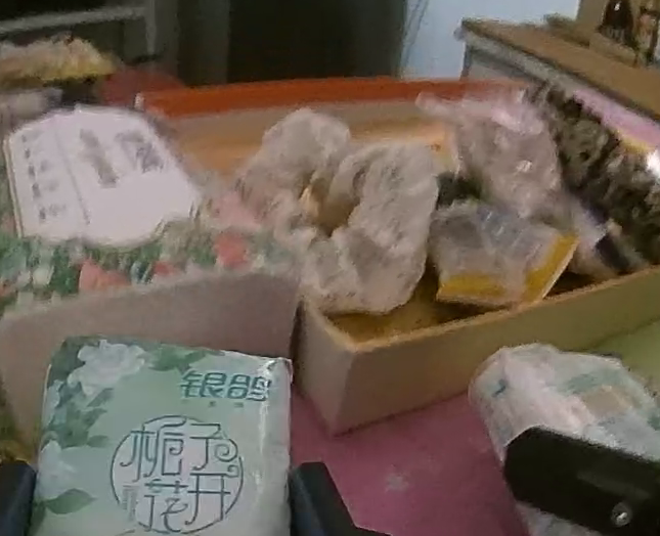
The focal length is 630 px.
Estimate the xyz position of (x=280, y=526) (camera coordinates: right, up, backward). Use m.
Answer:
(-0.007, -0.046, -0.106)

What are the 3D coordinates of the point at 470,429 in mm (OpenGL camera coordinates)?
(48, -51, -201)

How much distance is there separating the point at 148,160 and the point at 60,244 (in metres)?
0.056

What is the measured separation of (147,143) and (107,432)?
0.437 feet

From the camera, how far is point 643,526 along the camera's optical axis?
114mm

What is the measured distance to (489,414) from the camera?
17.7cm

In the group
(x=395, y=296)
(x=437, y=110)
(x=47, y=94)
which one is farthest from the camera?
(x=47, y=94)

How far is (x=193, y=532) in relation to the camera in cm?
10.0

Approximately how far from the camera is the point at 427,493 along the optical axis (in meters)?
0.177

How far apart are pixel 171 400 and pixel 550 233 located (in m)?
0.178

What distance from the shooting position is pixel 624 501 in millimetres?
119

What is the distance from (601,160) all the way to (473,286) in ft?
0.313

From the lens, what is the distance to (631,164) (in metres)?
0.263

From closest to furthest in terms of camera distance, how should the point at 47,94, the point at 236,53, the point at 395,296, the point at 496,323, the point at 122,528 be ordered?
the point at 122,528 < the point at 496,323 < the point at 395,296 < the point at 47,94 < the point at 236,53

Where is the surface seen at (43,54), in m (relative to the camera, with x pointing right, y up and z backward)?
(-0.637, 0.510, -1.299)

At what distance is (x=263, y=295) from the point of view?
0.563ft

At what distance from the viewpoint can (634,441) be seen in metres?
0.162

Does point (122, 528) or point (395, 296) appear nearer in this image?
point (122, 528)

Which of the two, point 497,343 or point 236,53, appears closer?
point 497,343

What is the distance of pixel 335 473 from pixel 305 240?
0.094 meters

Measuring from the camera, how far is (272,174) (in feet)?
0.888

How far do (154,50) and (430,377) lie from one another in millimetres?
1984

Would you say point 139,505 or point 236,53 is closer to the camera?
point 139,505
